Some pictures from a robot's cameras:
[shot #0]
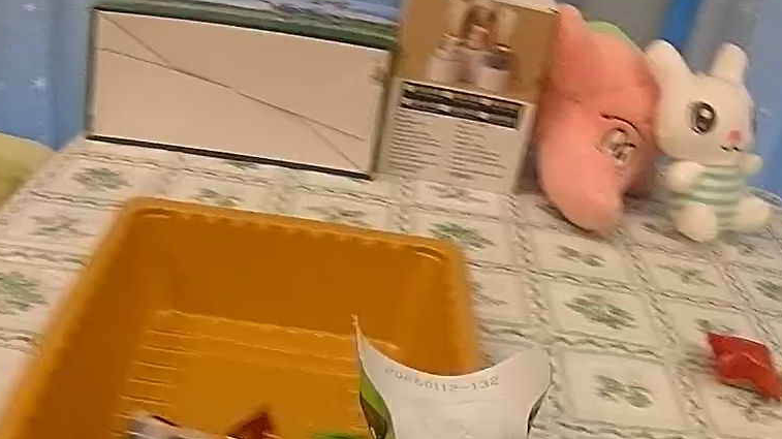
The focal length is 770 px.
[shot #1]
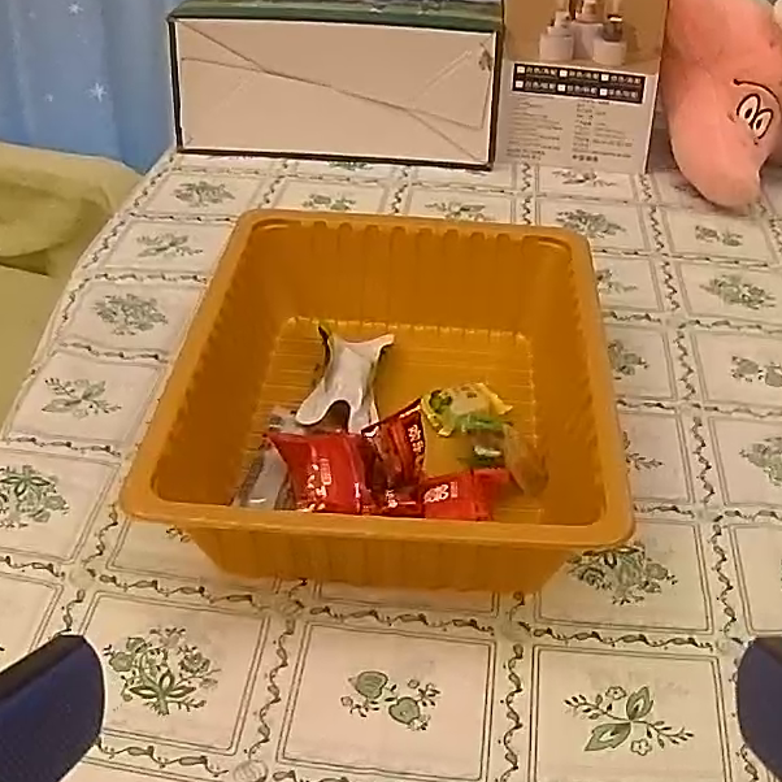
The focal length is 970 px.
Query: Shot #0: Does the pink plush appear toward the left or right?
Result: right
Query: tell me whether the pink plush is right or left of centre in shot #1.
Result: right
